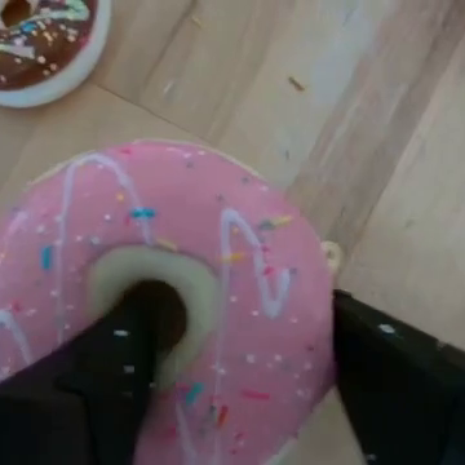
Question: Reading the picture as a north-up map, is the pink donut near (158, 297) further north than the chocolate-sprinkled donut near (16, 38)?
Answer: No

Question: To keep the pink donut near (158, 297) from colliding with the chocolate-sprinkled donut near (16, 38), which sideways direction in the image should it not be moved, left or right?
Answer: Left

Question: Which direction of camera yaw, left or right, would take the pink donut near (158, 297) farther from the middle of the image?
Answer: Right

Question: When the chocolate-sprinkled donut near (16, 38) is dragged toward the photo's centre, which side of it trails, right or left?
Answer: Left

